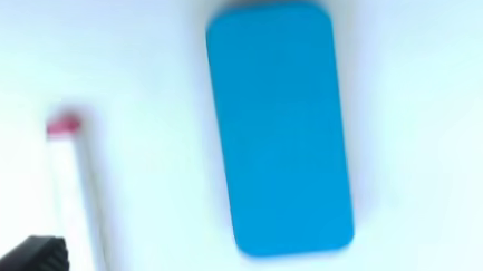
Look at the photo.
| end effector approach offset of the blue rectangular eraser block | 5.3 inches |
